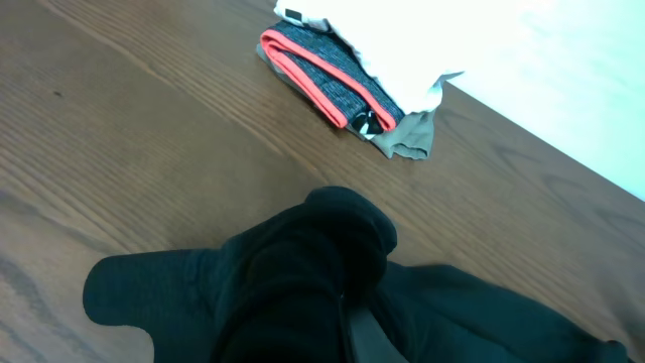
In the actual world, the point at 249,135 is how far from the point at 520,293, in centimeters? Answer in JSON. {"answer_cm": 37.1}
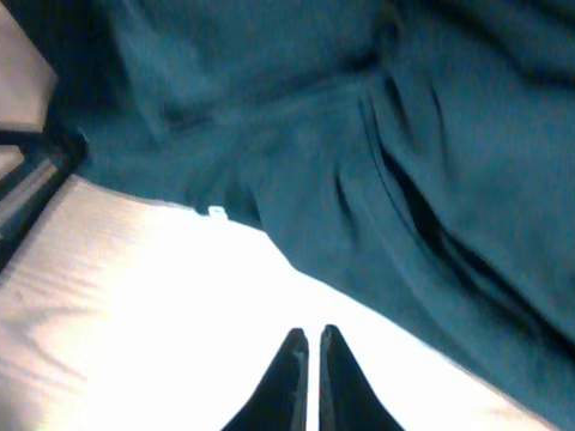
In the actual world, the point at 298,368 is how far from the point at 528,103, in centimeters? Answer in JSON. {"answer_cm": 20.1}
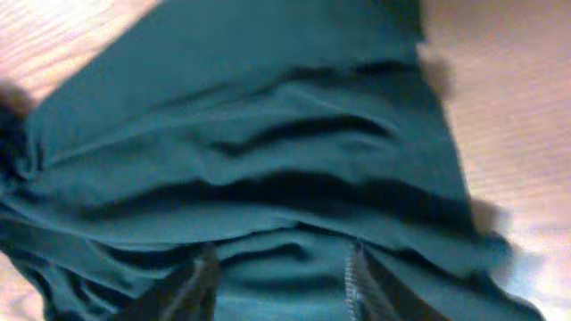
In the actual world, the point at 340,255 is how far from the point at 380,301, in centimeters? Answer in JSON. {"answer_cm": 15.7}
